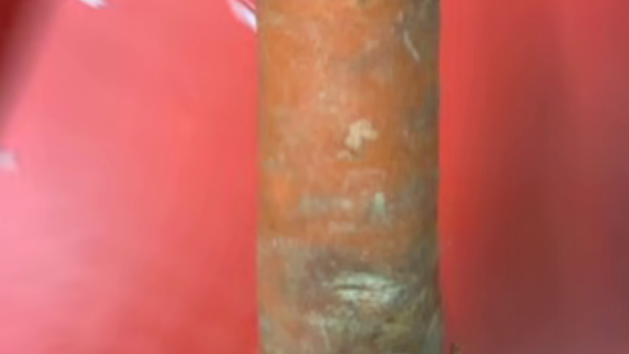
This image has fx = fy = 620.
| the point at [4, 318] camera depth | 20.1 cm. |
| greater camera distance (the point at [340, 33], the point at [201, 286]) | The point at [201, 286]. |
| depth order the point at [357, 349] vs the point at [82, 159] - farther | The point at [82, 159]. |
| the point at [576, 2] distance from lens | 16.0 cm. |
| the point at [82, 150] camera depth | 18.1 cm. |
